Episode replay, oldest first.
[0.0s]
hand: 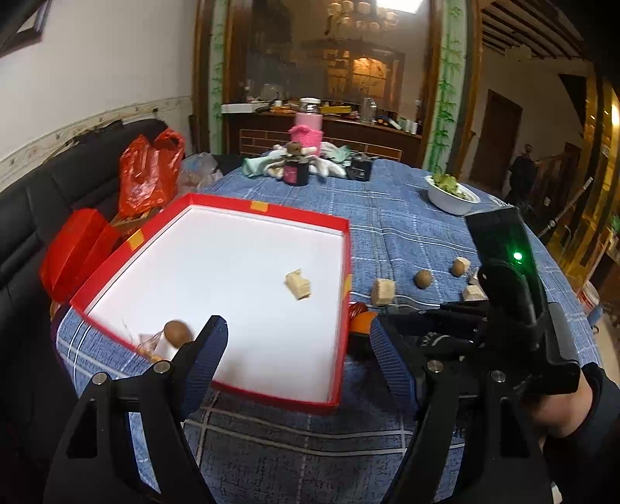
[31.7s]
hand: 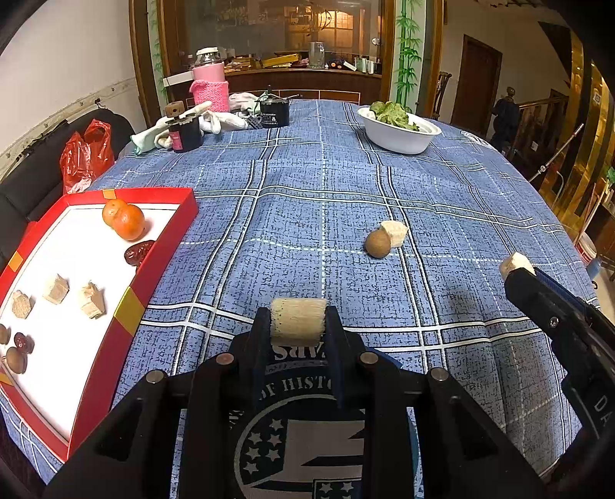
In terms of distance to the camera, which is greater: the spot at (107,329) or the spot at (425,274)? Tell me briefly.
The spot at (425,274) is further away.
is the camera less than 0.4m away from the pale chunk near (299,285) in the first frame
yes
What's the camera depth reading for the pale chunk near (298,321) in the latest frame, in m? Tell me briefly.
0.109m from the camera.
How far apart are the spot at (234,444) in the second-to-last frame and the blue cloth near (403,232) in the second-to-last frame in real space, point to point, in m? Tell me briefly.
Looks like 0.320m.
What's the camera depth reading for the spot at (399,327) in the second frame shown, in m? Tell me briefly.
It's 0.125m away.
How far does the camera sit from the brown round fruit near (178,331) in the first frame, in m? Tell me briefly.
I'd estimate 0.145m.
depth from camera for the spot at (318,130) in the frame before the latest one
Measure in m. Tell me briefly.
Close to 0.477m.
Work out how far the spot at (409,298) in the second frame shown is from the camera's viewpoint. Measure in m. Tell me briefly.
Around 0.140m.
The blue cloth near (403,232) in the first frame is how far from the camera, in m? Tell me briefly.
Looks like 0.320m.
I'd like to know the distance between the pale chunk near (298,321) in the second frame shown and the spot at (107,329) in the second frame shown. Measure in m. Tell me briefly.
roughly 0.104m
